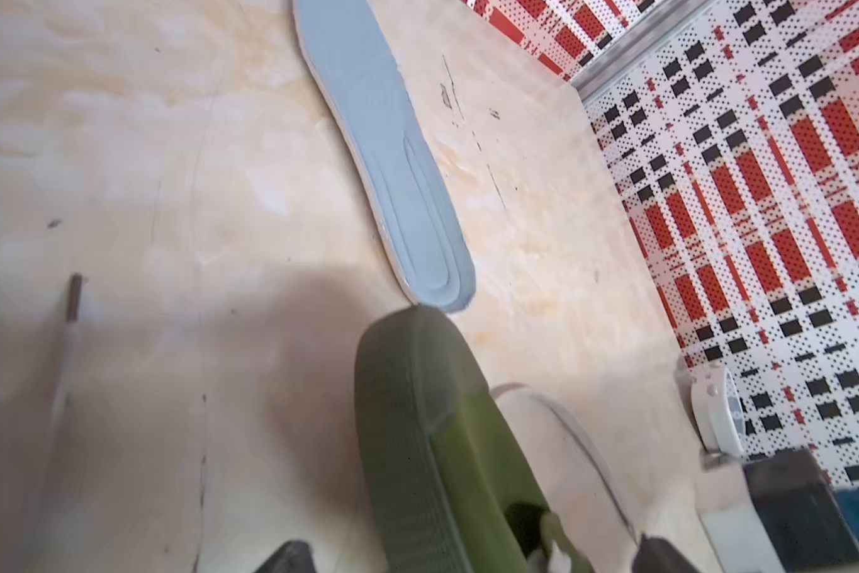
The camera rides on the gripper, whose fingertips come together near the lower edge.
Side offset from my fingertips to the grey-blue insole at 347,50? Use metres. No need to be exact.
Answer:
For the grey-blue insole at 347,50: 0.08 metres to the left.
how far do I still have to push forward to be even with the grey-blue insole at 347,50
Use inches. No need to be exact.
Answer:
10 inches.
